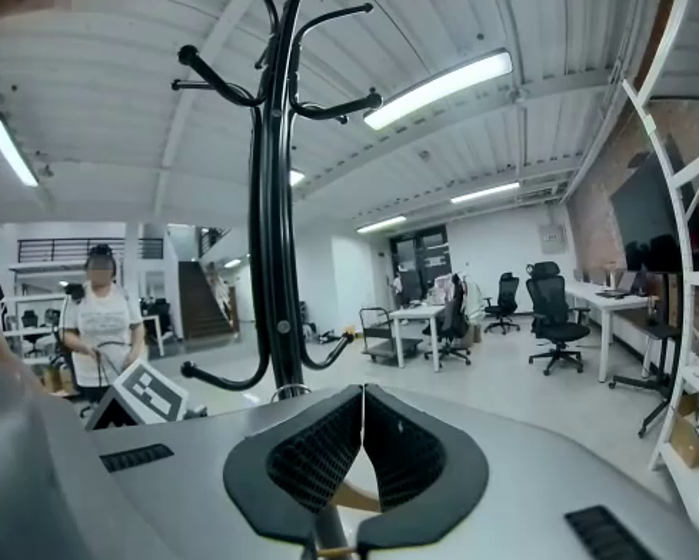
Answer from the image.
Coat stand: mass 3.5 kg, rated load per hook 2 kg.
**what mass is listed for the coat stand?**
The coat stand's mass is listed as 3.5 kg.

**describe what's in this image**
A wide-angle gripper view shows a black coat stand close up, with a person on the left and desks and black swivel chairs further back.

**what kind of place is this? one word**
Office

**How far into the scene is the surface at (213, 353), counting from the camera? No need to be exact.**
The depth is 14 feet.

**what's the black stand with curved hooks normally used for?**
Hanging coats and bags

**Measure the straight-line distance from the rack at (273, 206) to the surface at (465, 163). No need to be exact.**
It's about 13 feet.

